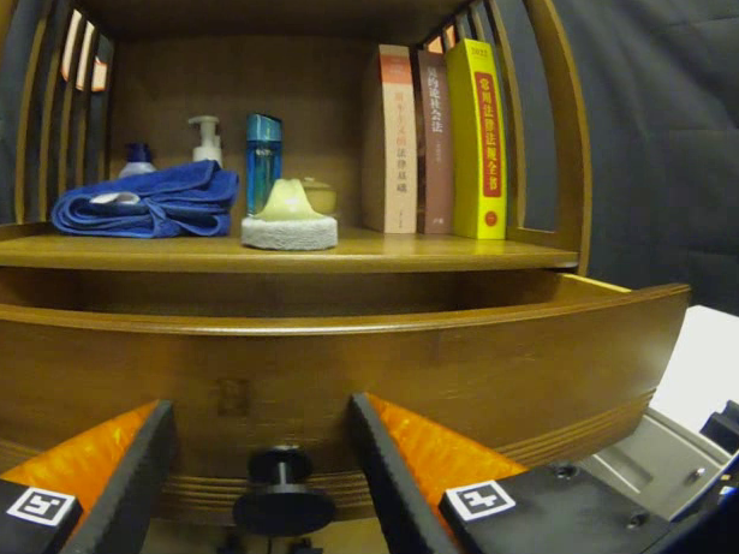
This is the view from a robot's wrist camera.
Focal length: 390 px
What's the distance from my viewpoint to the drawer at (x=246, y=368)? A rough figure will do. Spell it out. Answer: fourteen centimetres
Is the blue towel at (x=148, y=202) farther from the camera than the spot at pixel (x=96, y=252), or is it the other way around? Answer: the blue towel at (x=148, y=202)
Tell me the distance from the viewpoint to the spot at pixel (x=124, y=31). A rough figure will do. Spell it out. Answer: forty-three centimetres
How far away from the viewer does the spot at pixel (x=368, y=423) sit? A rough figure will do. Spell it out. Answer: thirteen centimetres
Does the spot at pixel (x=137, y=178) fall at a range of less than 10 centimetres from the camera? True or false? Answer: false
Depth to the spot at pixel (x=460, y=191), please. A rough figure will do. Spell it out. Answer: forty-eight centimetres
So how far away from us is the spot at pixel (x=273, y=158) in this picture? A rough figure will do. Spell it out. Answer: fifty-four centimetres
